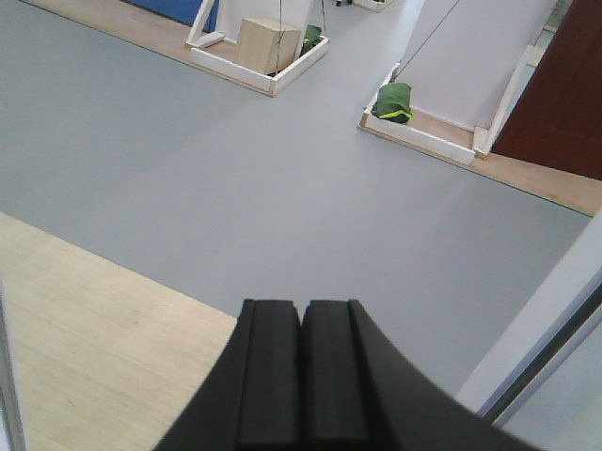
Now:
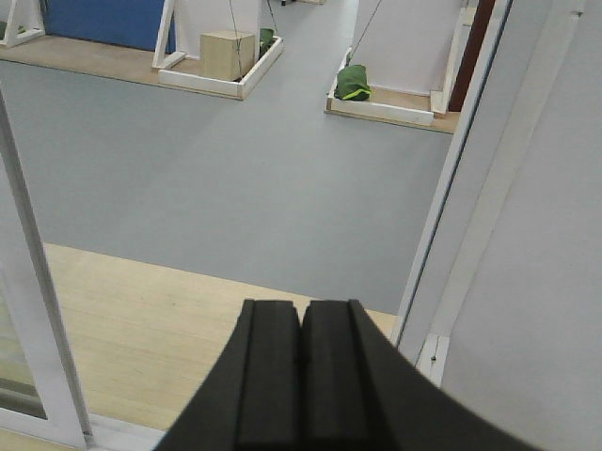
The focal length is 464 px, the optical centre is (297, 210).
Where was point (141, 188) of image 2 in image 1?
[138, 174]
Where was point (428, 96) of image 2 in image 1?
[472, 132]
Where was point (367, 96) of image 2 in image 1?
[406, 119]
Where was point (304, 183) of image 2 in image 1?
[318, 204]
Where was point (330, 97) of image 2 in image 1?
[367, 112]
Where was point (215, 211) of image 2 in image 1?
[213, 218]
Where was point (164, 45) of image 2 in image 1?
[203, 22]
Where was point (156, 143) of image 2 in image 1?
[168, 126]
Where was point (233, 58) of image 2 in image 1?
[272, 51]
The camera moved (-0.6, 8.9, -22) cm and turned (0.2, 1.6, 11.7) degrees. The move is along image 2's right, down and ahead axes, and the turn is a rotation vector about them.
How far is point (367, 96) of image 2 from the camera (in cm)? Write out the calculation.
Match in image 1: (406, 119)
Lens distortion: small
Corrected for the turn = (406, 119) rotated by (-0.2, -1.6, -11.7) degrees = (372, 102)
Parallax in y = 102 − 96 = 6 px, too small to triangulate
Estimated depth ≈ 269.1 cm
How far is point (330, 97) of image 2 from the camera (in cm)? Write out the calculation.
Match in image 1: (367, 112)
Lens distortion: small
Corrected for the turn = (367, 112) rotated by (-0.2, -1.6, -11.7) degrees = (333, 103)
Parallax in y = 103 − 97 = 6 px, too small to triangulate
Estimated depth ≈ 271.4 cm
